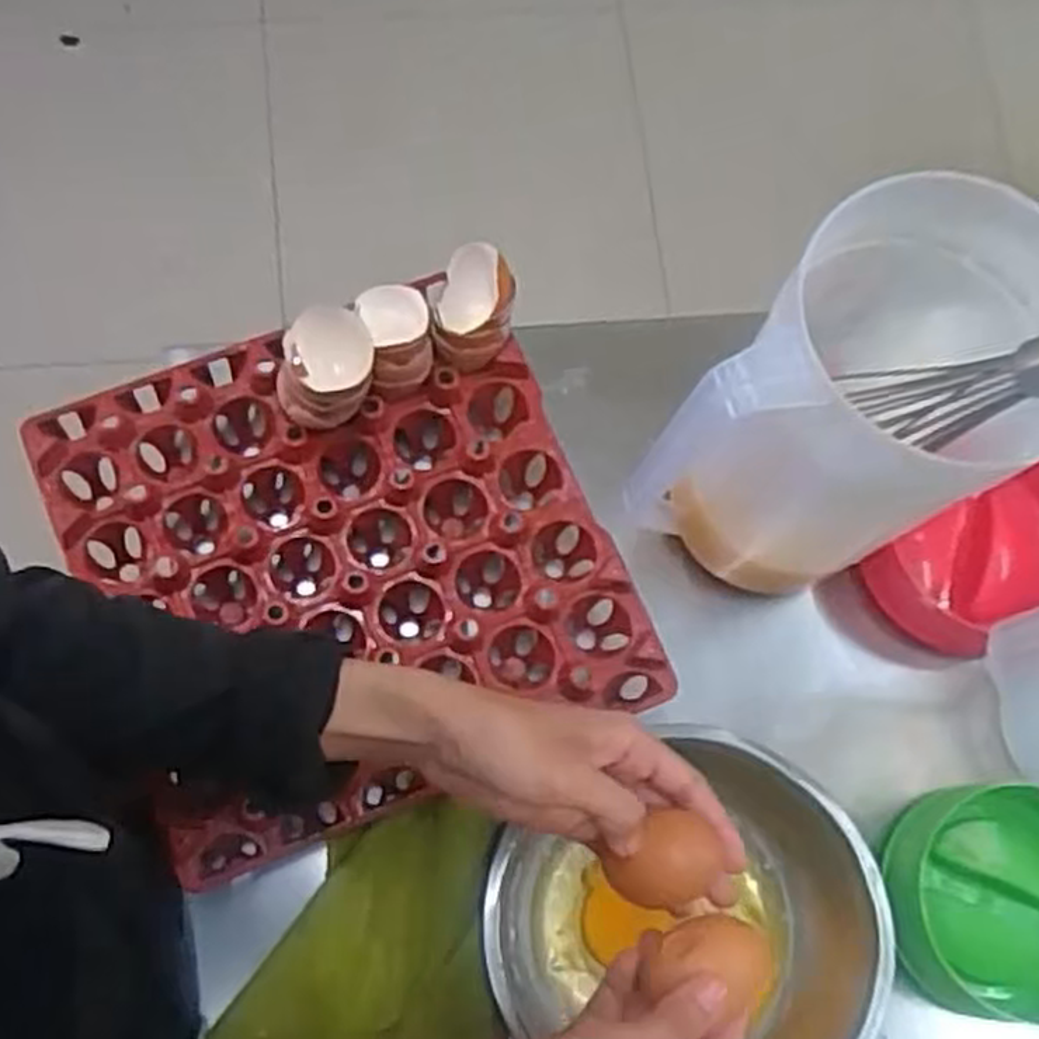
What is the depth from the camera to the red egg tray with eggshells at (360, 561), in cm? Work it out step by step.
Edge pixels: (163, 817), (654, 629)
Actual span parallel to the image plane ≈ 30.2 cm
Span in pixels = √((654 - 163)² + (817 - 629)²) = 526 px
Focal length ≈ 1040 px
Distance from the camera = focal length × actual span / span in pixels = 1040 × 30.2 / 526 = 59.7 cm
